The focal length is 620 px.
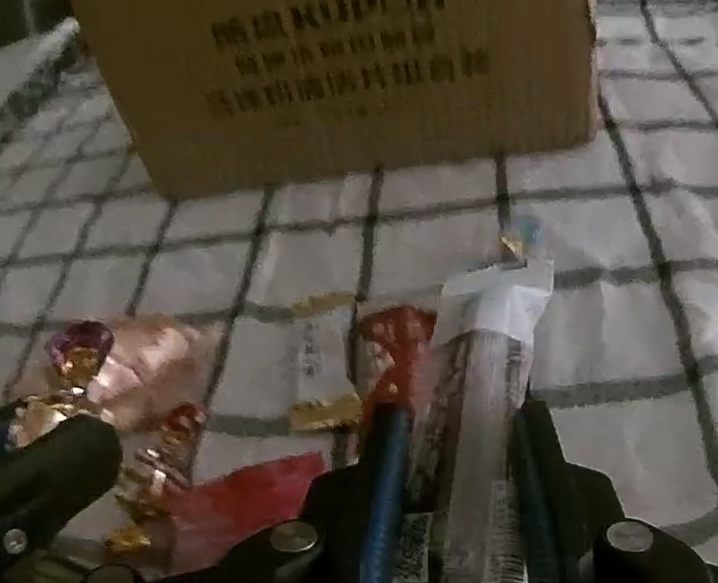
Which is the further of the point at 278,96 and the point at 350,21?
the point at 278,96

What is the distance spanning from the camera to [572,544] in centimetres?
7.4

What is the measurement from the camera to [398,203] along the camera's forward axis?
279 mm

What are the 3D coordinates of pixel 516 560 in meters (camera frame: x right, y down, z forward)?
(0.024, 0.045, 0.092)

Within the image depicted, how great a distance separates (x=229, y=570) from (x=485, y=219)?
0.21 meters

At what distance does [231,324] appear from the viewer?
0.828 feet

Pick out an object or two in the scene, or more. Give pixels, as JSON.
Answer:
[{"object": "long clear-and-white snack stick packet", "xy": [474, 394]}]

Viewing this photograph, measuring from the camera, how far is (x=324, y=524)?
0.276ft

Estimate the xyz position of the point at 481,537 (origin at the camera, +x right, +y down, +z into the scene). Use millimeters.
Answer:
(19, 42, 96)

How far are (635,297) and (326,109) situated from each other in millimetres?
158

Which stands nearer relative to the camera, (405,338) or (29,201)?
(405,338)

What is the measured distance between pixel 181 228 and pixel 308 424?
0.488 ft

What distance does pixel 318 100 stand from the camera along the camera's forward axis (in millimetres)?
268

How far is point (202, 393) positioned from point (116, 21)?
0.17 m

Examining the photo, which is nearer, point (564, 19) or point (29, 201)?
point (564, 19)

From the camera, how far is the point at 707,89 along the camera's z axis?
28.5 cm

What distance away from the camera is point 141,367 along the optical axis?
21.2cm

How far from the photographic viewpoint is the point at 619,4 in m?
0.38
